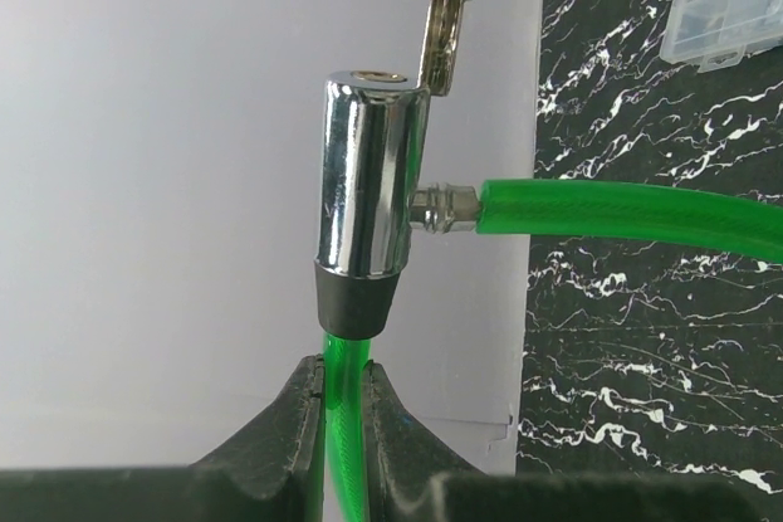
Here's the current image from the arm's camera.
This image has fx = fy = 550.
Find the true width of the probably slick lock barrel at 377,105. (in m) A rough figure will do.
0.02 meters.
Depth estimate for the probably slick lock barrel at 377,105, please. (in m) A rough figure will do.
0.10 meters.
Length of the probably slick lock barrel at 377,105 (m)? A rough figure will do.
0.06 meters.
